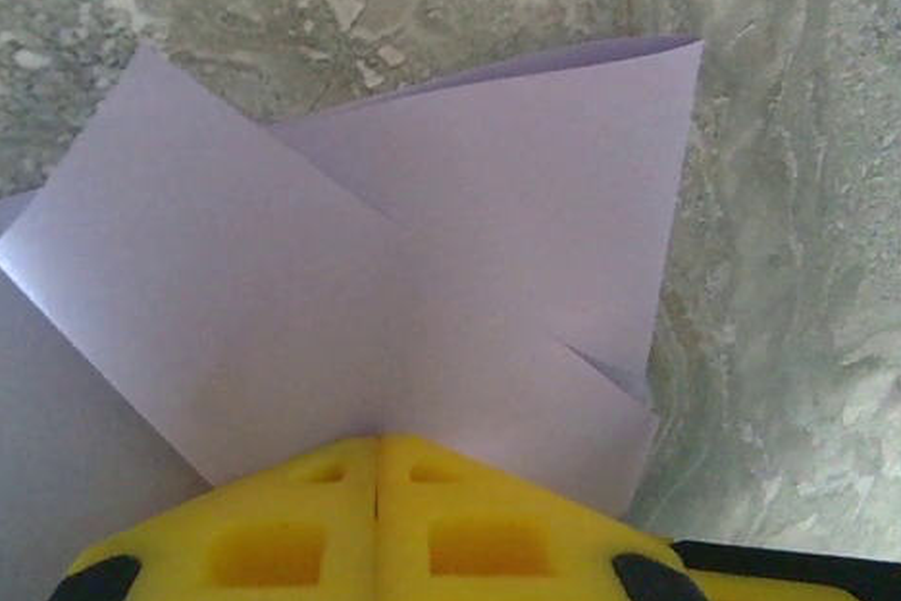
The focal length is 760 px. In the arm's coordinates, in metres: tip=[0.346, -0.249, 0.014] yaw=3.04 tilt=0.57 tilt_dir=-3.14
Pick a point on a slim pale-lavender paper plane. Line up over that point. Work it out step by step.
Slim pale-lavender paper plane: at (430, 259)
Going straight down, the gripper lands at: (367, 474)
Gap right in the picture ≈ 0.007 m
Gap up in the picture ≈ 0.030 m
Picture right, in the arm's axes = (cos(yaw), sin(yaw)) = (cos(3.04), sin(3.04)) = (-0.995, 0.101)
Picture up, in the arm's axes = (-sin(yaw), cos(yaw)) = (-0.101, -0.995)
Move = gap right × picture right + gap up × picture up = 0.007 × (-0.995, 0.101) + 0.030 × (-0.101, -0.995) = (-0.010, -0.029) m
Goal = tip + move = (0.346, -0.249) + (-0.010, -0.029) = (0.336, -0.278) m
Length of the move = √((-0.010)² + (-0.029)²) = 0.031 m
Lined up before moving (within 0.02 m)? 0.031 ≥ 0.02, so no
